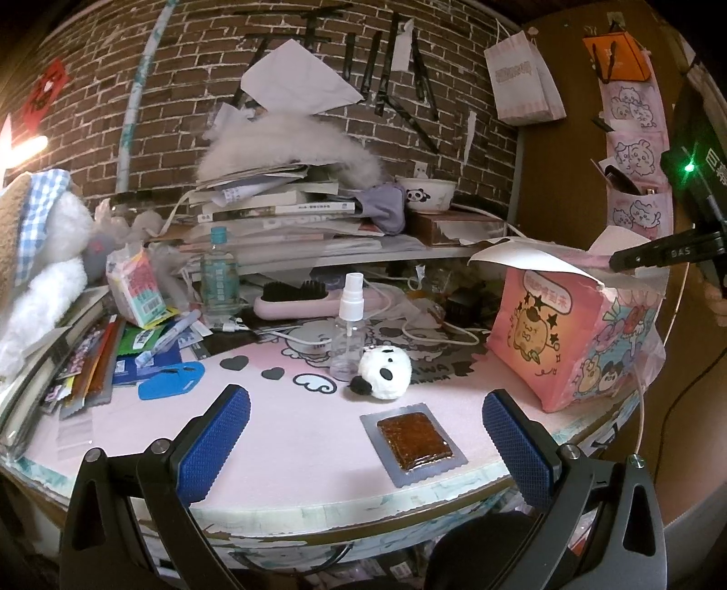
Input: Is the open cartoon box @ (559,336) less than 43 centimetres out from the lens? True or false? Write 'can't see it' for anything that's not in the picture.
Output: True.
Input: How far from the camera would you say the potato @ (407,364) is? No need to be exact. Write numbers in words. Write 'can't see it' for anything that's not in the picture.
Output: can't see it
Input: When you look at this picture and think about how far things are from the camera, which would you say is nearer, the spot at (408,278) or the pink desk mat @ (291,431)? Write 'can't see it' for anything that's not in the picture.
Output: The pink desk mat @ (291,431).
